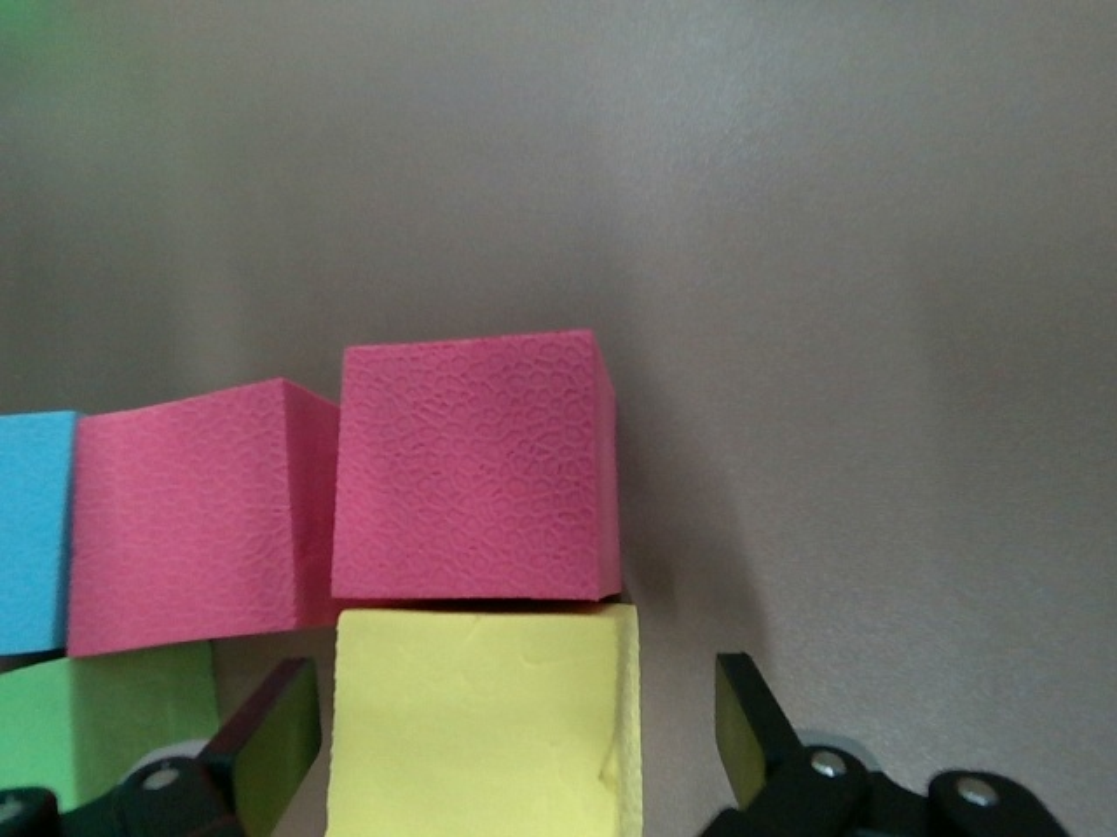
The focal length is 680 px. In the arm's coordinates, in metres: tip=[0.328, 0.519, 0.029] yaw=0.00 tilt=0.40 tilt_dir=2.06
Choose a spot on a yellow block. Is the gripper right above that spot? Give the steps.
Yellow block: pixel (486, 715)
Spot straight below the gripper: (518, 666)
Error right in the picture ≈ 0.001 m
Error up in the picture ≈ -0.006 m
Picture right, in the arm's axes = (cos(yaw), sin(yaw)) = (cos(0.00), sin(0.00)) = (1.000, 0.000)
Picture up, in the arm's axes = (-sin(yaw), cos(yaw)) = (0.000, 1.000)
Move = error right × picture right + error up × picture up = 0.001 × (1.000, 0.000) + (-0.006) × (0.000, 1.000) = (0.001, -0.006) m
Target = tip + move = (0.328, 0.519) + (0.001, -0.006) = (0.329, 0.513) m
Length of the move = √(0.001² + (-0.006)²) = 0.006 m
Lined up (within 0.02 m)? 0.006 < 0.02, so yes
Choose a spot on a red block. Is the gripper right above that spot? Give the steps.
Red block: pixel (475, 469)
Spot straight below the gripper: (518, 666)
Error right in the picture ≈ -0.003 m
Error up in the picture ≈ 0.045 m
Picture right, in the arm's axes = (cos(yaw), sin(yaw)) = (cos(0.00), sin(0.00)) = (1.000, 0.000)
Picture up, in the arm's axes = (-sin(yaw), cos(yaw)) = (0.000, 1.000)
Move = error right × picture right + error up × picture up = -0.003 × (1.000, 0.000) + 0.045 × (0.000, 1.000) = (-0.003, 0.045) m
Target = tip + move = (0.328, 0.519) + (-0.003, 0.045) = (0.325, 0.564) m
Length of the move = √((-0.003)² + 0.045²) = 0.045 m
Lined up (within 0.02 m)? 0.045 ≥ 0.02, so no
